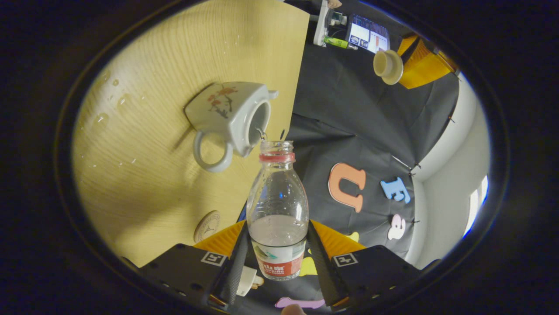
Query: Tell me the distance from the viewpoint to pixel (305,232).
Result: 114 mm
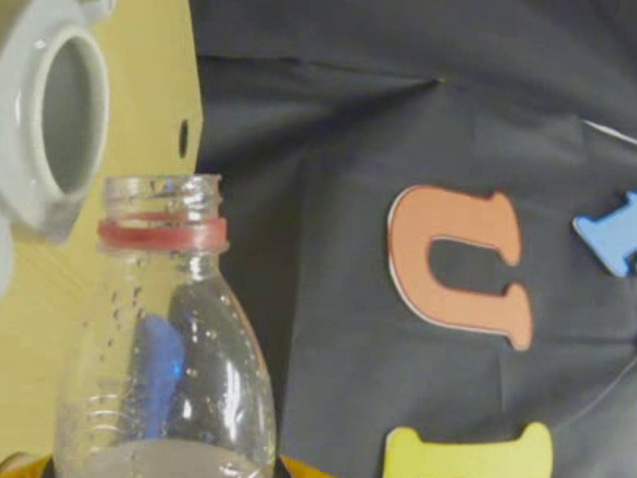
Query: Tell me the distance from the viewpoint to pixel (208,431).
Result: 104 mm
